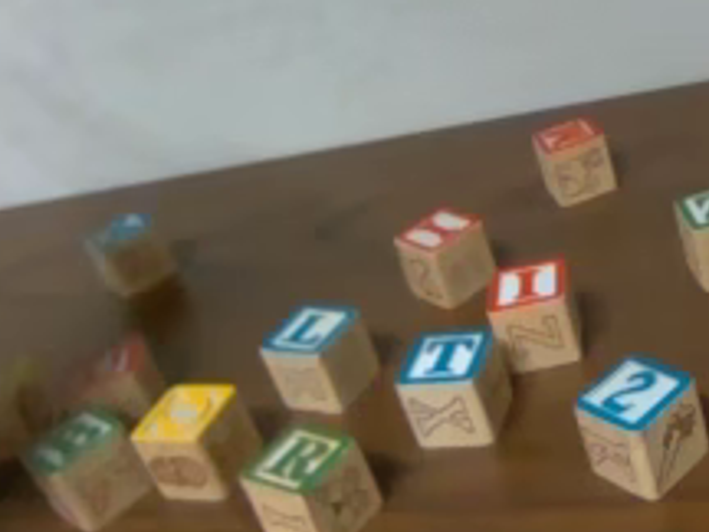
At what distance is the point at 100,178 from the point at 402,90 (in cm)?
21.2

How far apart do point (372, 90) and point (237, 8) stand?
88 mm

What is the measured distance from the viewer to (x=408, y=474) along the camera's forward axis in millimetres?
388

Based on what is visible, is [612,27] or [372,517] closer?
[372,517]

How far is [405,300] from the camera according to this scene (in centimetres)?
49.3

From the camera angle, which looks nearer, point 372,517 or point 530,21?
point 372,517

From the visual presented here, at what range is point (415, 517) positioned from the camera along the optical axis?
14.50 inches

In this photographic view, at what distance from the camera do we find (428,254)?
1.516 feet

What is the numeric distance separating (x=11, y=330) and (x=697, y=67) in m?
0.393

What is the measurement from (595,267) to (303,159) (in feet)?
0.865

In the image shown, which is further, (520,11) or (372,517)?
(520,11)

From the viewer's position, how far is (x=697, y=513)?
32.0cm

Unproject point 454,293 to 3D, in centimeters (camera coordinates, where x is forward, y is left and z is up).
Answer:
(46.8, -4.5, -1.2)

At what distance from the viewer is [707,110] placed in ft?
1.833

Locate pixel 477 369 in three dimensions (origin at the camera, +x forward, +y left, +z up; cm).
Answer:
(37.4, -4.4, -3.6)

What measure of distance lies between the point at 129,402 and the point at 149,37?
28.7cm

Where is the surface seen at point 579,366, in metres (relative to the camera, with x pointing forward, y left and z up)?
(0.406, -0.087, -0.039)

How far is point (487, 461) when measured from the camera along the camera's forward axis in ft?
1.244

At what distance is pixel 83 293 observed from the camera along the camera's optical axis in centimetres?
61.5

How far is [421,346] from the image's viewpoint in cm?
39.7

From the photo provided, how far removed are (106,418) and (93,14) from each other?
12.72 inches
